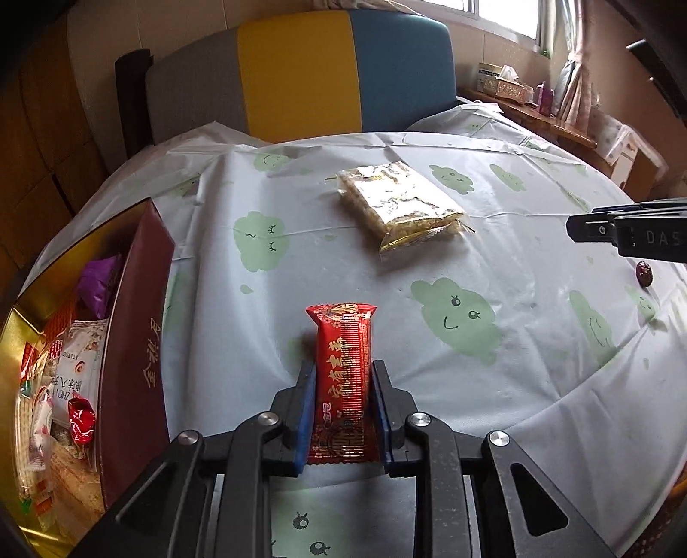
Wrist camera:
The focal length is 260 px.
In camera coordinates, the box at x=133, y=344 has a depth of 3.9 inches.
From where the picture was taken, the smooth plastic tablecloth at x=494, y=386 is about 4.6 inches away.
The distance from pixel x=503, y=274 to the glossy red foil-look wrapper at x=342, y=382 is 5.6 inches.
Depth-wise, pixel x=491, y=182 exceeds pixel x=528, y=408 by 5.9 inches.
Comparing pixel x=312, y=500 with pixel x=200, y=93, the object at greater depth is pixel x=200, y=93.
From the viewpoint of this photo, the glossy red foil-look wrapper at x=342, y=382 is 4.3 inches away.
